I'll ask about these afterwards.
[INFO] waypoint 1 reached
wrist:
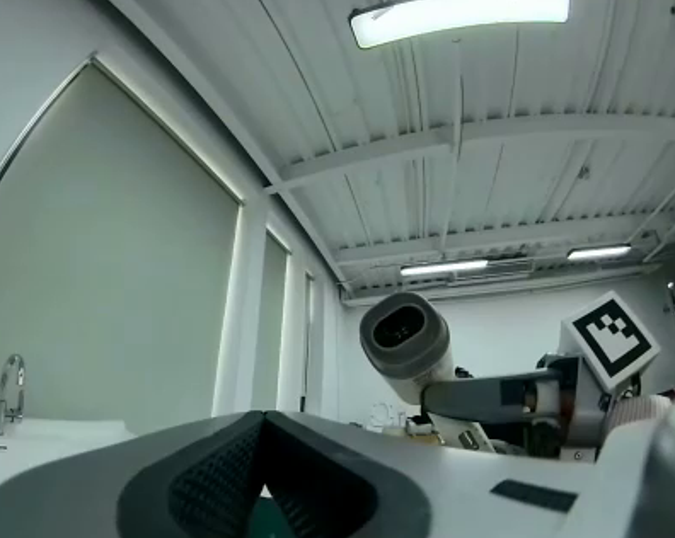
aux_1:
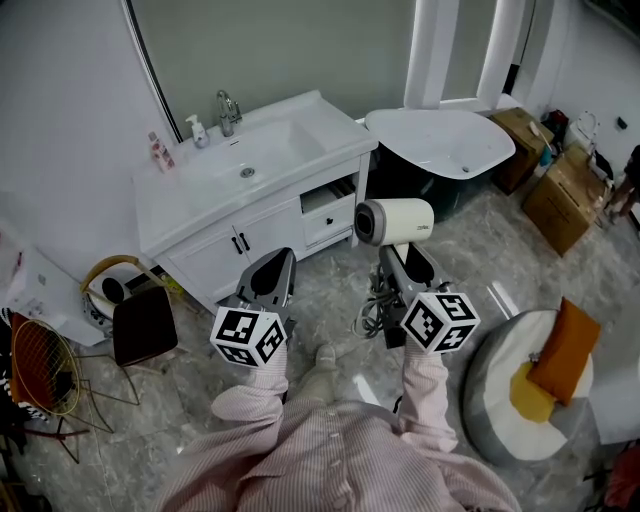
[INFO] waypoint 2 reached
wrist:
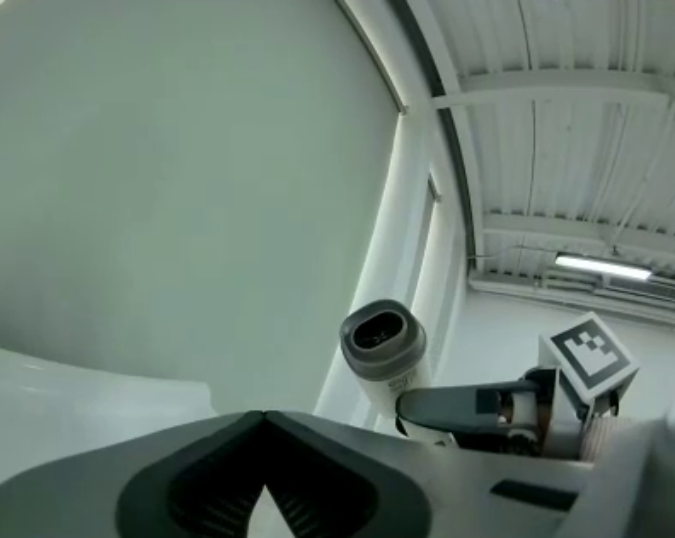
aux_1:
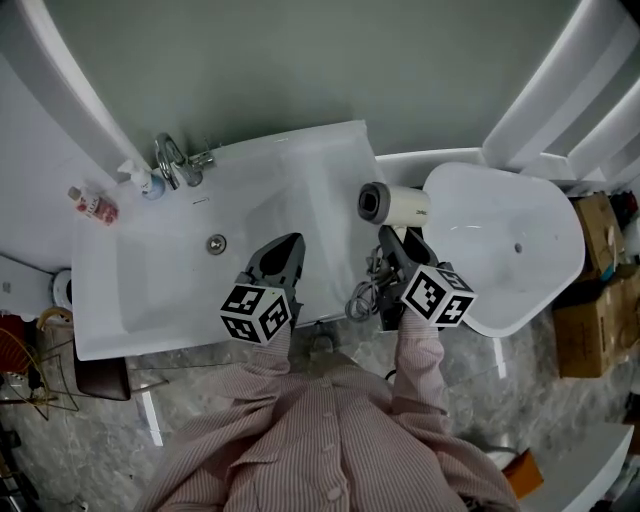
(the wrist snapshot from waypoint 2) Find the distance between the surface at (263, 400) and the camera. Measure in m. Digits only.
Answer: 0.80
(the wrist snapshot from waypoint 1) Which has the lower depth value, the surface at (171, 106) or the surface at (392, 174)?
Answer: surface at (171, 106)
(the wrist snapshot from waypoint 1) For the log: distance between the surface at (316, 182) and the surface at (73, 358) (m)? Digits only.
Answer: 2.32
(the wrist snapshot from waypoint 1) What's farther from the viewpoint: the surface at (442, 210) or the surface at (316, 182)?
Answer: surface at (442, 210)
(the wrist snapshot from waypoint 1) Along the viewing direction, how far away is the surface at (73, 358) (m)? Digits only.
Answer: 0.64
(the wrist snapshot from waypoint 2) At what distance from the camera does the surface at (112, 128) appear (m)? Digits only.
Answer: 0.35
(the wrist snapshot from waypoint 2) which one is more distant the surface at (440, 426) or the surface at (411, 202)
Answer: surface at (411, 202)
